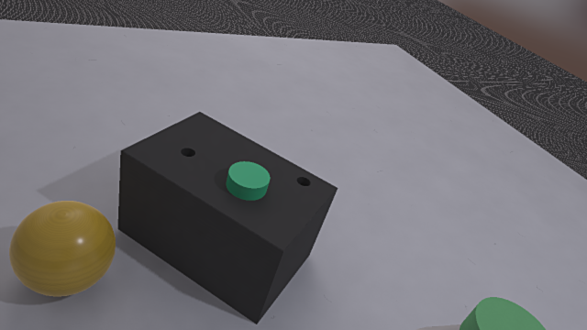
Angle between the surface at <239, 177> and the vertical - 90°
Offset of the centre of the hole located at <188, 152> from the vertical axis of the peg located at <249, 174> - 49 mm
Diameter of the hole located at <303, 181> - 10 mm
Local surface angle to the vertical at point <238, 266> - 0°
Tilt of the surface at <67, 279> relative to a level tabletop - 81°
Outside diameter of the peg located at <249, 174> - 27 mm
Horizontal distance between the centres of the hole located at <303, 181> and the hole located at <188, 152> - 83 mm
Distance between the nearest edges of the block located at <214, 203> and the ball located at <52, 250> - 22 mm
